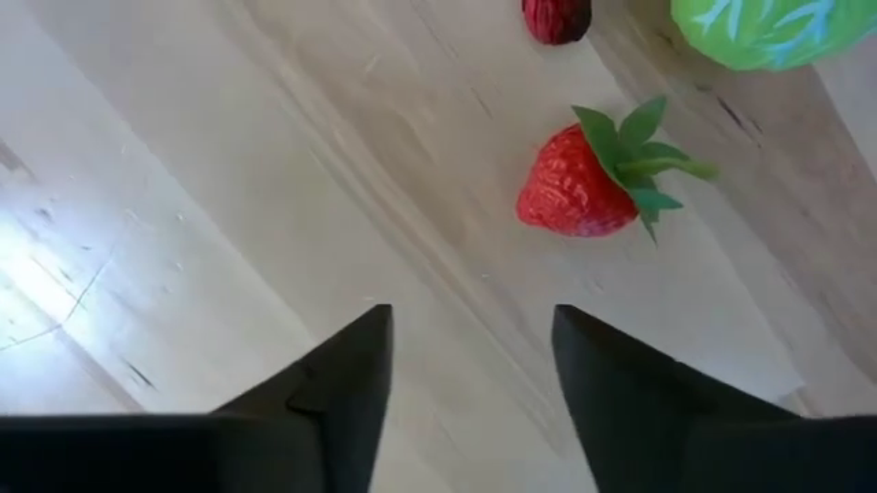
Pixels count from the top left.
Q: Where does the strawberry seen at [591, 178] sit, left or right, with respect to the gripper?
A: right
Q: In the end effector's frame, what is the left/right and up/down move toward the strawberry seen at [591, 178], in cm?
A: right 2.8 cm, up 3.4 cm
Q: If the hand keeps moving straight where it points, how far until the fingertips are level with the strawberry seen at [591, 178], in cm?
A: 1.6 cm
